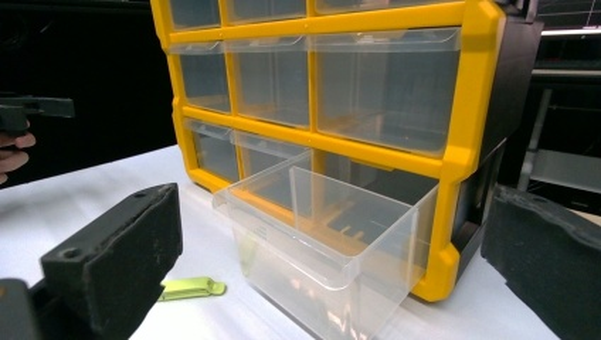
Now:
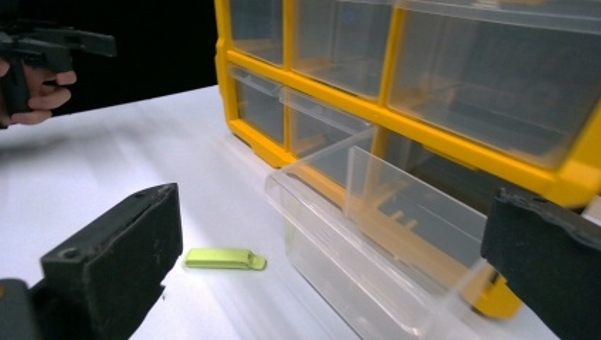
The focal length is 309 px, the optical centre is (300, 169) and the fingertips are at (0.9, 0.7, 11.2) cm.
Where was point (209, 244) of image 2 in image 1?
[173, 278]
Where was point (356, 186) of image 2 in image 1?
[302, 205]
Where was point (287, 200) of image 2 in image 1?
[233, 213]
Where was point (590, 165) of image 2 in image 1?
[460, 146]
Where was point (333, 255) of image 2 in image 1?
[281, 252]
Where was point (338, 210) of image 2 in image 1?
[287, 225]
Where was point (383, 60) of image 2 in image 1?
[308, 94]
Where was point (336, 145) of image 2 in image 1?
[277, 166]
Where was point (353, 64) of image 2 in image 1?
[296, 107]
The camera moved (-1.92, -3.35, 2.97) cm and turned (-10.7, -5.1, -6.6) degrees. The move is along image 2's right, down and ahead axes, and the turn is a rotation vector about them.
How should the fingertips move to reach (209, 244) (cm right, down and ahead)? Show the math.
Match in image 1: (173, 278)
Lens distortion: small
Corrected for the turn = (173, 278) rotated by (10.7, 5.1, 6.6) degrees = (201, 202)
Parallax in y = 202 - 244 = -42 px
Pixels from centre = 202 - 169 = 33 px
Depth = (focal length * move down - pixels from centre * move ahead) / parallax = (309 * (-3.35) - 33 * 2.97) / (-42) = (-1035.15 - 98.01) / (-42) = -1133.16 / (-42) = 27.0 cm
Right of the camera = (x - centre x) * depth / focal length = (209 - 300) * 27.0 / 309 = -8.0 cm
Down from the camera = (y - centre y) * depth / focal length = (244 - 169) * 27.0 / 309 = 6.6 cm
From the fingertips = (right, down, depth) - fingertips = (-8.0, 6.6, 27.0) - (0.9, 0.7, 11.2) = (-8.9, 5.9, 15.8) cm
Is that point where the fingertips would close? no
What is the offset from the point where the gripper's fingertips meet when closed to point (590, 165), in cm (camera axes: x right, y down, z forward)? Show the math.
Match in image 1: (460, 146)
Lens distortion: small
Corrected for the turn = (460, 146) rotated by (10.7, 5.1, 6.6) degrees = (507, 106)
Parallax in x = 507 - 590 = -83 px
Pixels from centre = 507 - 300 = 207 px
Depth = (focal length * move right - pixels from centre * move ahead) / parallax = (309 * (-1.92) - 207 * 2.97) / (-83) = (-593.28 - 614.79) / (-83) = -1208.07 / (-83) = 14.6 cm
Right of the camera = (x - centre x) * depth / focal length = (590 - 300) * 14.6 / 309 = 13.7 cm
Down from the camera = (y - centre y) * depth / focal length = (165 - 169) * 14.6 / 309 = -0.2 cm
From the fingertips = (right, down, depth) - fingertips = (13.7, -0.2, 14.6) - (0.9, 0.7, 11.2) = (12.8, -0.9, 3.4) cm
Is that point where the fingertips would close? no
